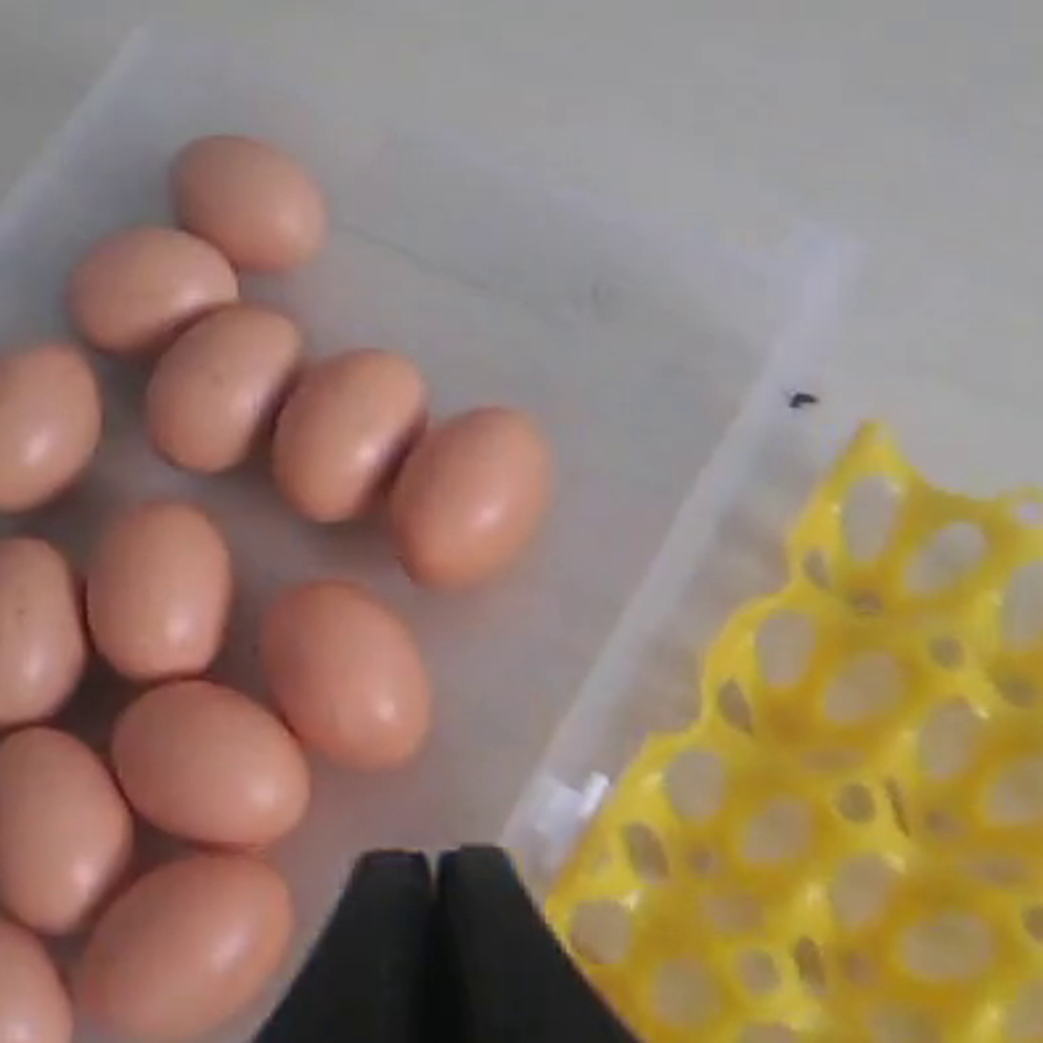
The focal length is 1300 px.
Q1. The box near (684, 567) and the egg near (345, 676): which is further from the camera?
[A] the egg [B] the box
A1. B

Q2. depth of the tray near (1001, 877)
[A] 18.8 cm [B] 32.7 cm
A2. B

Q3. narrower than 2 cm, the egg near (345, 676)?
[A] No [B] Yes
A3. A

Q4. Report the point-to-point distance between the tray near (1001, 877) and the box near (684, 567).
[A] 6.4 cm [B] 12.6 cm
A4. B

